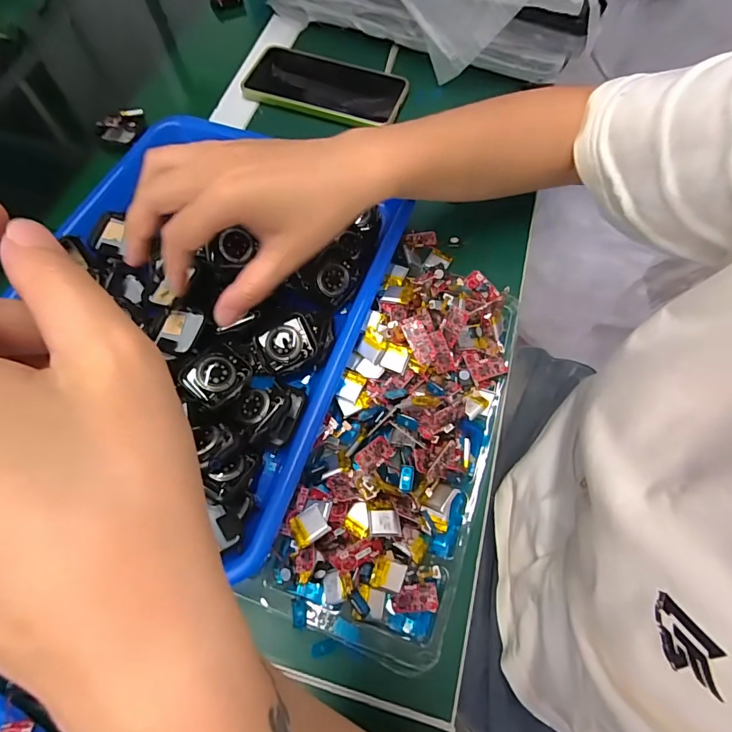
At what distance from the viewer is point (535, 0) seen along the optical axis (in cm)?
37.0

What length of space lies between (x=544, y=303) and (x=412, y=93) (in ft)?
1.234

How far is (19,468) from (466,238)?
0.353 meters

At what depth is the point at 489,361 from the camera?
0.309m

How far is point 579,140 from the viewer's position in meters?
0.300

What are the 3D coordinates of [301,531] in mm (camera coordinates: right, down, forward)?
(-37, 96, 249)

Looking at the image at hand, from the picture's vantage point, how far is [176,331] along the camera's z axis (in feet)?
1.010

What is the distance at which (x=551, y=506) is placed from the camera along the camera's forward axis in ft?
1.262

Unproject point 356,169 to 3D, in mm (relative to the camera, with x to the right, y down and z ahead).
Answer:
(-5, -114, 248)

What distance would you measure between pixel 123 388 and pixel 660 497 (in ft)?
0.805

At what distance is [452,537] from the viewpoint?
270 millimetres

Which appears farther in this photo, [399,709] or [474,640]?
[474,640]

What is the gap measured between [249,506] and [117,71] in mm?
1733

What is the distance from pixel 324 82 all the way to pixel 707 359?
507 mm

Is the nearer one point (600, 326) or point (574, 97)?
point (574, 97)

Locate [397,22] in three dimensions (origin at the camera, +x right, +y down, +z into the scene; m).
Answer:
(0.032, -0.348, 0.435)

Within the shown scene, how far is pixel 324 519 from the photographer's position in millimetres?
254

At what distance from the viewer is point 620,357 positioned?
0.297m

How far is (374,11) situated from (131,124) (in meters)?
0.269

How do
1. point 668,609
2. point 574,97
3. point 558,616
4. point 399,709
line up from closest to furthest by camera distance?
point 668,609 < point 399,709 < point 574,97 < point 558,616

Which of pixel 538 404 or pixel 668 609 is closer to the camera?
pixel 668 609

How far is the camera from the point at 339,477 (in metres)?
0.275

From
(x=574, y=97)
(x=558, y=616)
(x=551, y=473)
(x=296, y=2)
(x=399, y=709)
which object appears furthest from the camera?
(x=296, y=2)
